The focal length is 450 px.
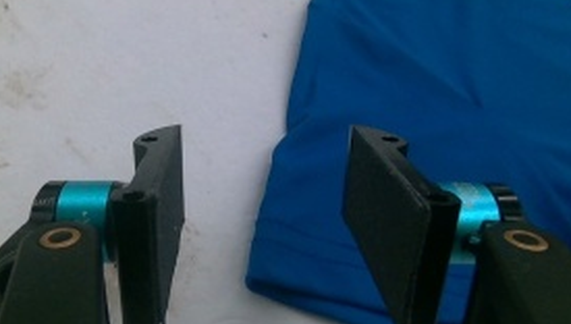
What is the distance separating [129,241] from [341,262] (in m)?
0.084

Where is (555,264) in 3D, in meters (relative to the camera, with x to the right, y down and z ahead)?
(0.039, 0.015, 0.071)

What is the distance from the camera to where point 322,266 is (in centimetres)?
14.2

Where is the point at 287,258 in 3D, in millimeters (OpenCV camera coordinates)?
(0, 30, 140)

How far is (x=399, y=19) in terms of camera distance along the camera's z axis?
23.3cm

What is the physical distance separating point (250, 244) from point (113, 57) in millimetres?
89

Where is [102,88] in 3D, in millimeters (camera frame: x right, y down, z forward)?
(-66, -27, 155)

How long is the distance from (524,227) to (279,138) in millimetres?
99

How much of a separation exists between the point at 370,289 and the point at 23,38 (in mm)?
151

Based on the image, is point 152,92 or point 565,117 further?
point 565,117

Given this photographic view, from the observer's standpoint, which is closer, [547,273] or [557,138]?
[547,273]

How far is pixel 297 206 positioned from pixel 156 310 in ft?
0.254

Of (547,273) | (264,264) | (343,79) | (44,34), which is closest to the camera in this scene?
(547,273)

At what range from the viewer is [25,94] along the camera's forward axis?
0.143m

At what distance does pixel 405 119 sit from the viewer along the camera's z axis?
0.633 ft

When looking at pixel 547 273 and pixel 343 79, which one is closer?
pixel 547 273

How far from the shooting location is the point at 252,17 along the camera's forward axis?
205 mm

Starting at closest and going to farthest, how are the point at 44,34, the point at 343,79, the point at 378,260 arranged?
1. the point at 378,260
2. the point at 44,34
3. the point at 343,79

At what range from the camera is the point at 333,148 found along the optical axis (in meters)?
0.171

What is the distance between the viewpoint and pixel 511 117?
0.694 ft

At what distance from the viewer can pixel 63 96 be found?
147 mm

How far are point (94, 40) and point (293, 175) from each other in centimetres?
9.3

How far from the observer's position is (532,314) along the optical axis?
61mm
